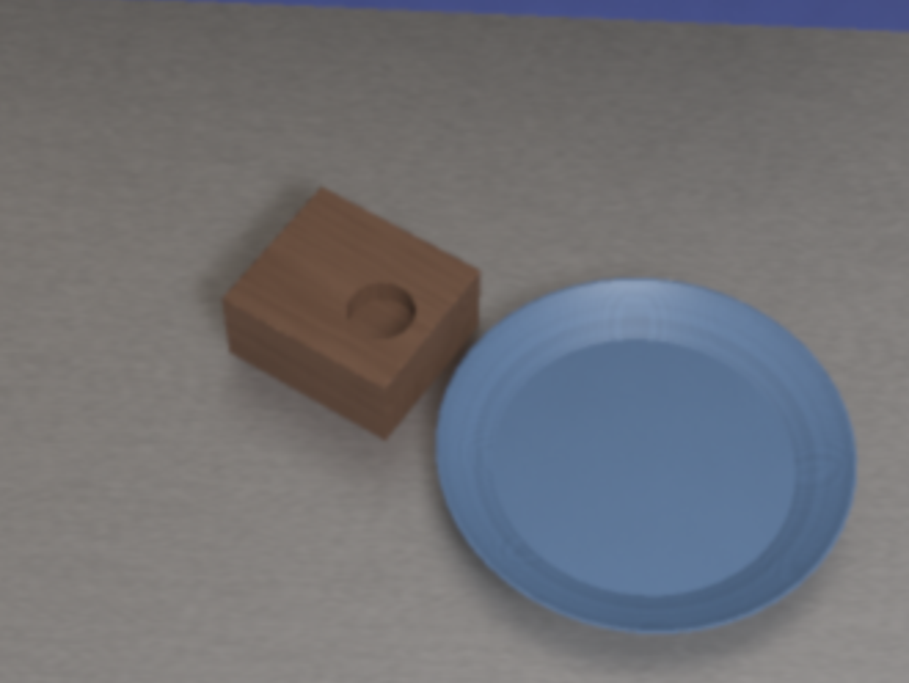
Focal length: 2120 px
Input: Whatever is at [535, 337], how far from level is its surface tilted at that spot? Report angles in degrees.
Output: 29
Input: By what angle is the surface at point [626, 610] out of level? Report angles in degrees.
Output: 29
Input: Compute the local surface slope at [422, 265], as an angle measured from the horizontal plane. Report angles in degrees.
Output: 0
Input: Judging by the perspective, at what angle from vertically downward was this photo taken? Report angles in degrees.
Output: 35
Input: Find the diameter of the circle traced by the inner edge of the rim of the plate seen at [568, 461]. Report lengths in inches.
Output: 6.6
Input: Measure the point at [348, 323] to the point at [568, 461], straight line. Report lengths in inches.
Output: 4.2
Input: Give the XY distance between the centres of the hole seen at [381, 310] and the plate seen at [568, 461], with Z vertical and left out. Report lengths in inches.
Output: 4.7
